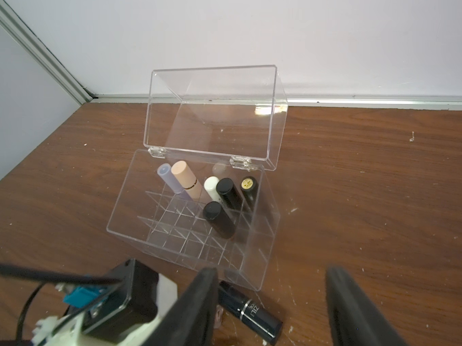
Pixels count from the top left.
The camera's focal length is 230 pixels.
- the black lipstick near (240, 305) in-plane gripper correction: 2.2 centimetres left; 15.5 centimetres down
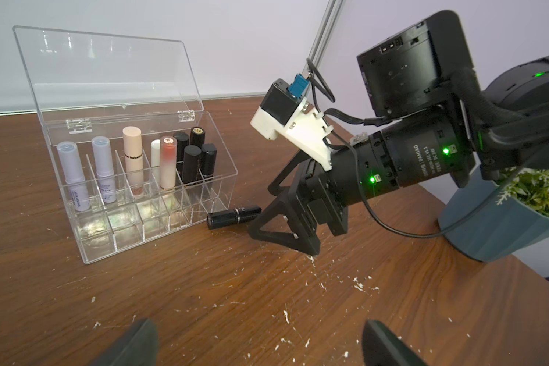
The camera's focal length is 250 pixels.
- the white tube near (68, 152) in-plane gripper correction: 18.8 centimetres left; 0.3 centimetres up
